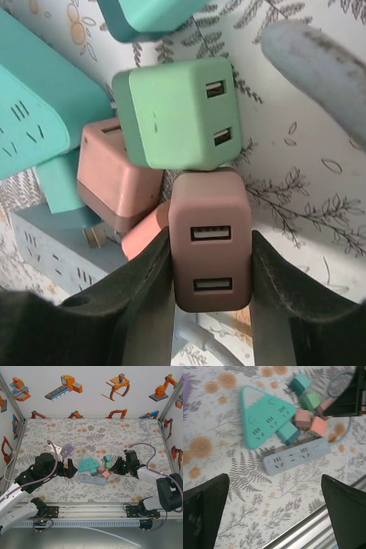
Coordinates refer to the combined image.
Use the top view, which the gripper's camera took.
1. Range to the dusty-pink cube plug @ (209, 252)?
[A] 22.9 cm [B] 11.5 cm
[B] 11.5 cm
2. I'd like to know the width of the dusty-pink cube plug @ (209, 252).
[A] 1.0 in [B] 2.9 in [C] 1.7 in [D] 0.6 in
[A] 1.0 in
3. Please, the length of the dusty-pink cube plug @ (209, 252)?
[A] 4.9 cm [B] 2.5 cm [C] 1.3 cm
[A] 4.9 cm
